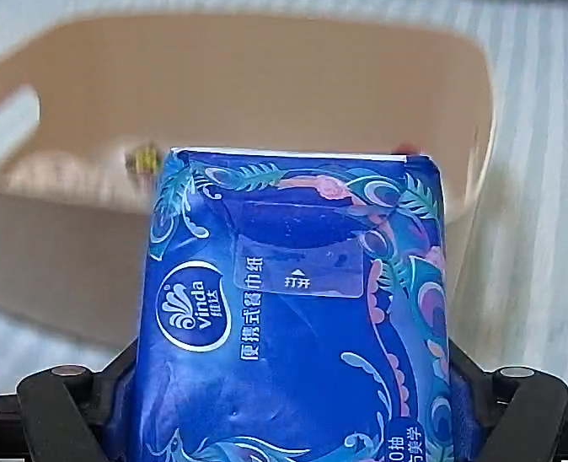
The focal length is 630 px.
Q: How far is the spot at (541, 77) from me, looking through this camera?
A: approx. 51.1 cm
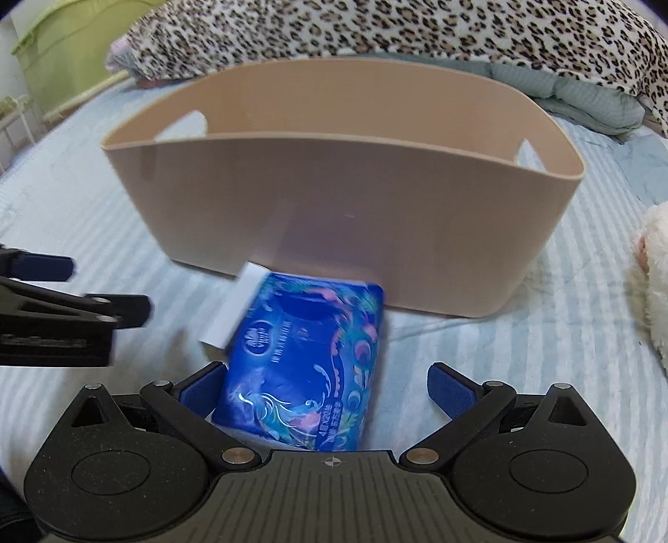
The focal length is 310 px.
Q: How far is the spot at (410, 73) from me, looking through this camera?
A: approx. 23.1 cm
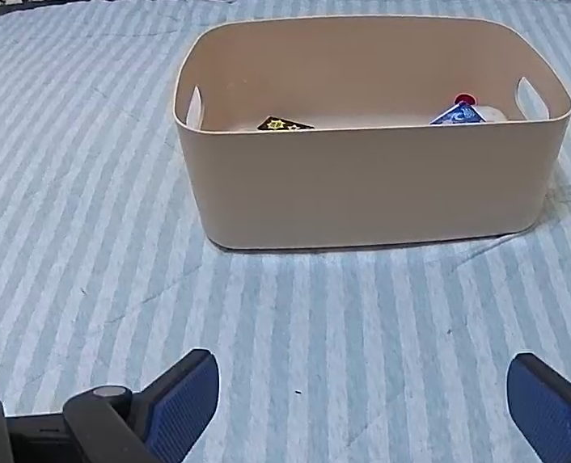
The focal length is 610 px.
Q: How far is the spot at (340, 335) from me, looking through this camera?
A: approx. 40.7 cm
